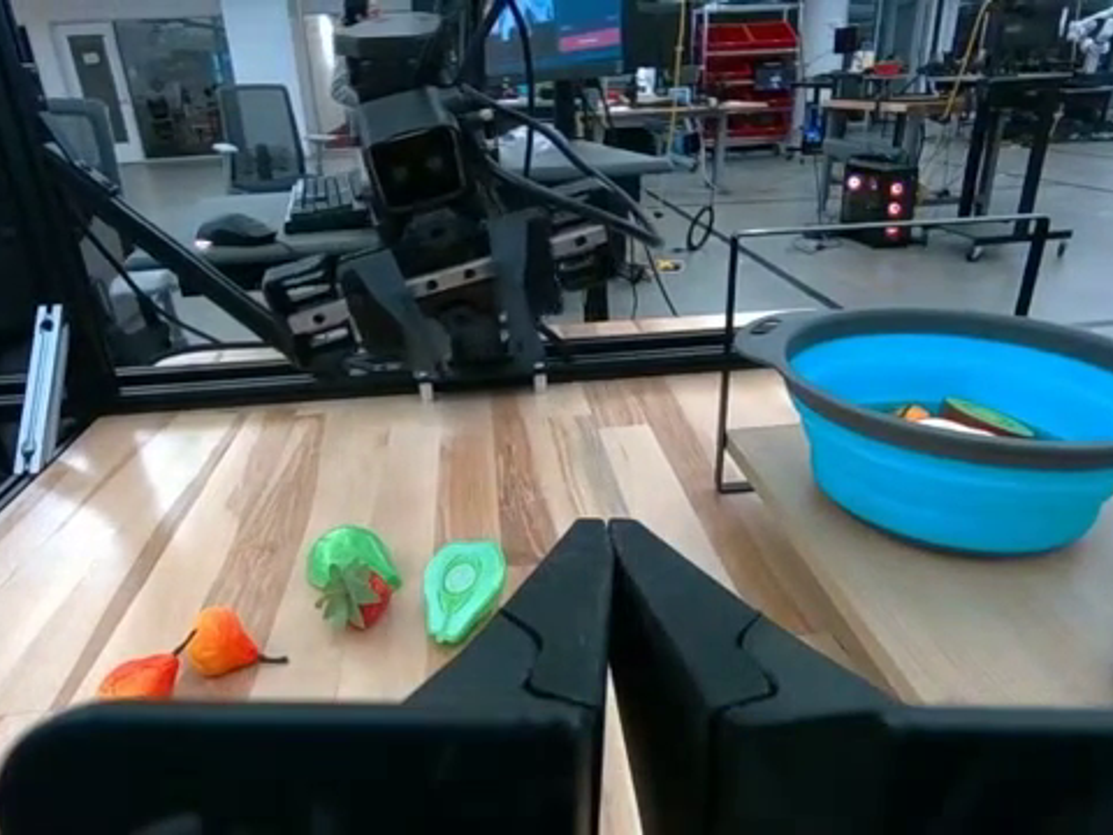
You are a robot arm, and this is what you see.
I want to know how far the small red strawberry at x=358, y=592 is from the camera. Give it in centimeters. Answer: It's 41 cm away.
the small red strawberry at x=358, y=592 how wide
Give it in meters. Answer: Roughly 0.03 m.
